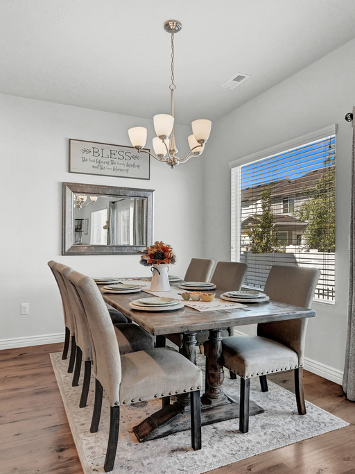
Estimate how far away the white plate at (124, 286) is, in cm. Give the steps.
Edges: (103, 286), (139, 286)
Physical size ≈ 28.2 cm
Size in pixels = 139 - 103 = 36 px
Focal length ≈ 360 px
Distance from the camera = focal length · physical size / size in pixels = 360 · 28.2 / 36 = 282.0 cm
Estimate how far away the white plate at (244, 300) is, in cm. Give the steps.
Edges: (220, 298), (269, 298)
Physical size ≈ 31.6 cm
Size in pixels = 269 - 220 = 49 px
Distance from the camera = focal length · physical size / size in pixels = 360 · 31.6 / 49 = 232.2 cm
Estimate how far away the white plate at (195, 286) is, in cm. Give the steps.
Edges: (178, 286), (216, 286)
Physical size ≈ 30.9 cm
Size in pixels = 216 - 178 = 38 px
Distance from the camera = focal length · physical size / size in pixels = 360 · 30.9 / 38 = 292.7 cm
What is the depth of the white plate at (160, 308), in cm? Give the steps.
Edges: (129, 308), (184, 305)
Physical size ≈ 30.9 cm
Size in pixels = √((184 - 129)² + (308 - 305)²) = 55 px
Distance from the camera = focal length · physical size / size in pixels = 360 · 30.9 / 55 = 202.3 cm
